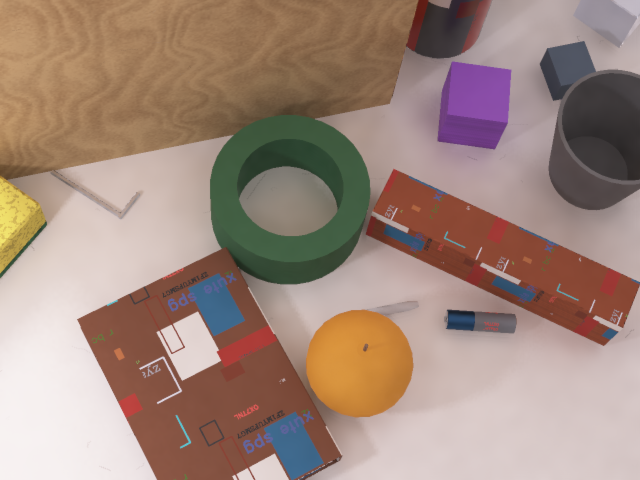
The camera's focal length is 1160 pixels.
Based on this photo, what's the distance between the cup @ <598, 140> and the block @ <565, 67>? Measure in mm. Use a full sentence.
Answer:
The segment joining the cup @ <598, 140> and the block @ <565, 67> has a length of 63 mm.
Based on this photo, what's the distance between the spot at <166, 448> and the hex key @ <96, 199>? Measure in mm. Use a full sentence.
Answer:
The segment joining the spot at <166, 448> and the hex key @ <96, 199> has a length of 198 mm.
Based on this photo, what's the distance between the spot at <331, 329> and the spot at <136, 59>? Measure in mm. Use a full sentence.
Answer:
The segment joining the spot at <331, 329> and the spot at <136, 59> has a length of 219 mm.
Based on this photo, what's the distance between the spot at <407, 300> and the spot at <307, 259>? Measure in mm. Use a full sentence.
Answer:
The segment joining the spot at <407, 300> and the spot at <307, 259> has a length of 91 mm.
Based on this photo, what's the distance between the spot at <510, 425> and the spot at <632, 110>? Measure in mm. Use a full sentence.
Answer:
The segment joining the spot at <510, 425> and the spot at <632, 110> has a length of 253 mm.
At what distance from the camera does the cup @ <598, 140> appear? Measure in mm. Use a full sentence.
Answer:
From the viewpoint of this photo, the cup @ <598, 140> is 909 mm away.
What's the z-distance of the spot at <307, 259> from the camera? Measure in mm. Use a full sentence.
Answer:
By my estimate, the spot at <307, 259> is 808 mm from the camera.
